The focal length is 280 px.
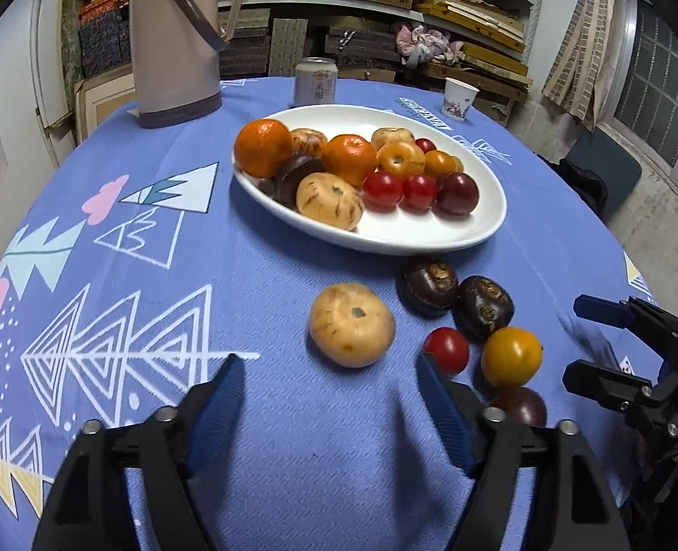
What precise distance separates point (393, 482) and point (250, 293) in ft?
0.44

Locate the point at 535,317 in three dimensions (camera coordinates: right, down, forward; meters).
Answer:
(0.157, 0.032, 0.185)

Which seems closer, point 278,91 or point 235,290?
point 235,290

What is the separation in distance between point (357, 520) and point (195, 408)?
0.09 metres

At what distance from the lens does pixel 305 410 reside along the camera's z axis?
0.13m

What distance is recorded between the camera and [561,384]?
14.7 centimetres

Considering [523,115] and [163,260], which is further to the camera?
[523,115]

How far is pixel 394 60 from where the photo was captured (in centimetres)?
111.0

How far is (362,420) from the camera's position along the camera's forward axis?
0.13m

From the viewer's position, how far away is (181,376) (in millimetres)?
127

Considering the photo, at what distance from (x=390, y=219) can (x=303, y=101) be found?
283mm

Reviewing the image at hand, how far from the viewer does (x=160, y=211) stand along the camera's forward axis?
0.21 metres

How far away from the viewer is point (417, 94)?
588mm

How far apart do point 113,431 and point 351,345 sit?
10.4 cm

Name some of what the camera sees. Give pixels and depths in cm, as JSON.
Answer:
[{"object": "paper cup", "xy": [459, 99], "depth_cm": 45.7}, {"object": "tan fruit", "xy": [351, 325], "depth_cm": 13.0}, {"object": "dark red plum", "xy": [520, 405], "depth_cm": 10.5}, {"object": "yellow-orange fruit", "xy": [511, 357], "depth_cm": 12.5}, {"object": "drink can", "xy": [315, 83], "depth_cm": 34.6}, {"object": "red tomato", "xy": [447, 350], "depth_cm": 13.5}]

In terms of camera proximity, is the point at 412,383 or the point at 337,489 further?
the point at 412,383

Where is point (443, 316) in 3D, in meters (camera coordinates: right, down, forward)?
(0.068, 0.026, 0.175)

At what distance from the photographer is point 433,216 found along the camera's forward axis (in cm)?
23.2
